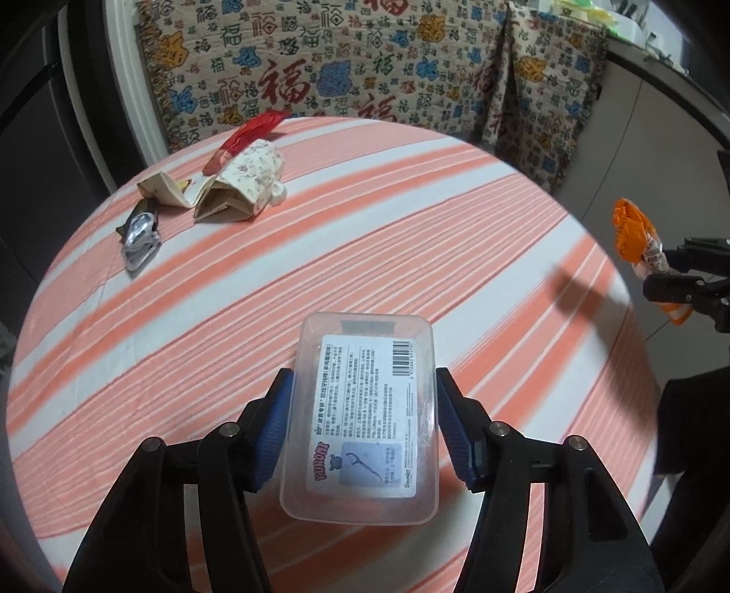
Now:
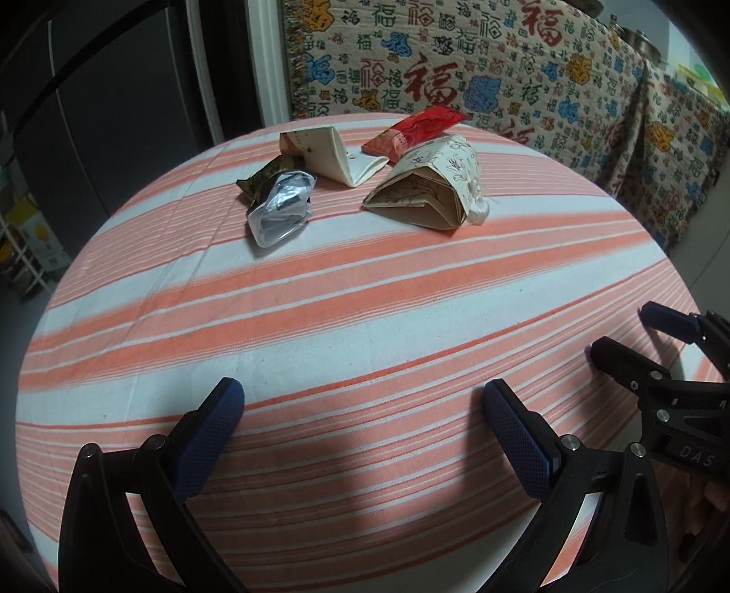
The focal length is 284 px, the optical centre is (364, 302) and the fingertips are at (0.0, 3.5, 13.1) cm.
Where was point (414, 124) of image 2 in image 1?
[236, 139]
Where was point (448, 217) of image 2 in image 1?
[245, 209]
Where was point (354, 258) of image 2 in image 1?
[188, 258]
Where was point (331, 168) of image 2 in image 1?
[172, 199]
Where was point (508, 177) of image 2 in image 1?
[326, 153]
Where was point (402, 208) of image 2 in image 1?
[217, 213]
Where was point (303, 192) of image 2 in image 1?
[147, 226]
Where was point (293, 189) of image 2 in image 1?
[140, 227]
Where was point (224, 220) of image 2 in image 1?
[114, 259]
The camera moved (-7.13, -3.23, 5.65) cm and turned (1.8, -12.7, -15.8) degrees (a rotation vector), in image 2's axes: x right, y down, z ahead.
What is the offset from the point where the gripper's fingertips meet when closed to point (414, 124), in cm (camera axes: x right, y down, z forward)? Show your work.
In image 1: (236, 139)
Lens distortion: too large to triangulate
Depth by eye ~ 21.2 cm
Right of the camera ~ 4.4 cm
Down from the camera ~ -15.8 cm
From the fingertips = (right, down, depth) - fingertips = (4.4, -15.8, 21.2) - (0.0, 3.5, 13.1) = (4.4, -19.3, 8.1) cm
Between the fingers? no
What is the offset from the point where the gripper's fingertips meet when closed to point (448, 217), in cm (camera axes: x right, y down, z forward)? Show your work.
In image 1: (245, 209)
Lens distortion: too large to triangulate
Depth by eye ~ 15.1 cm
Right of the camera ~ 4.8 cm
Down from the camera ~ -4.8 cm
From the fingertips = (right, down, depth) - fingertips = (4.8, -4.8, 15.1) - (0.0, 3.5, 13.1) = (4.8, -8.3, 2.0) cm
Between the fingers? no
